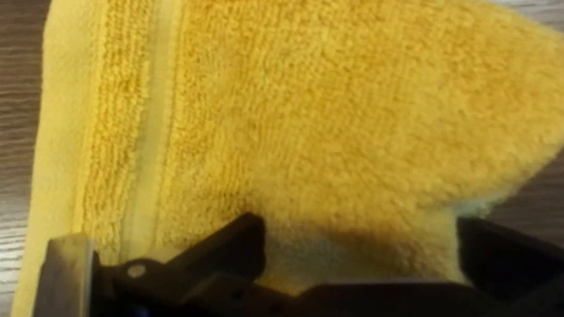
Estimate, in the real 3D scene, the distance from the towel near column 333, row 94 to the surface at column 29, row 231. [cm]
12.5 cm

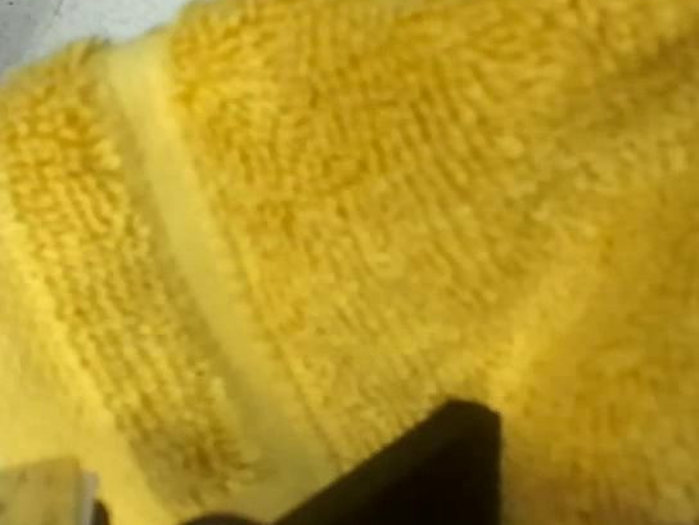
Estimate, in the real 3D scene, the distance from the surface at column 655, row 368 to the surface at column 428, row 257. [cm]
3.5 cm

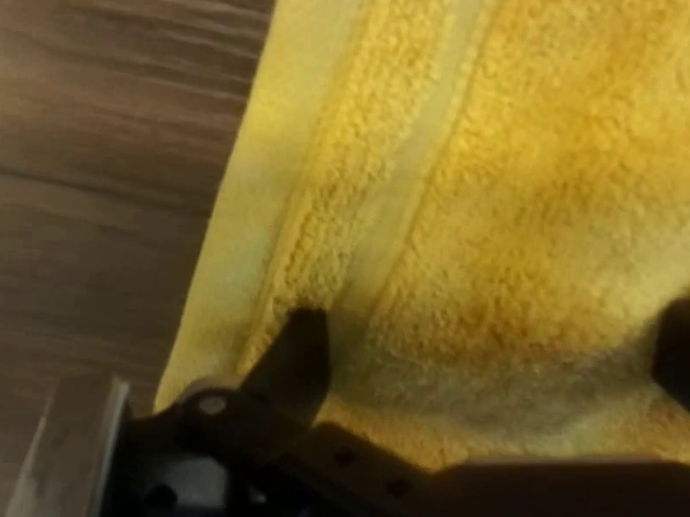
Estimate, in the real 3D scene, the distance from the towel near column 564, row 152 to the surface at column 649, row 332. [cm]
4.8 cm

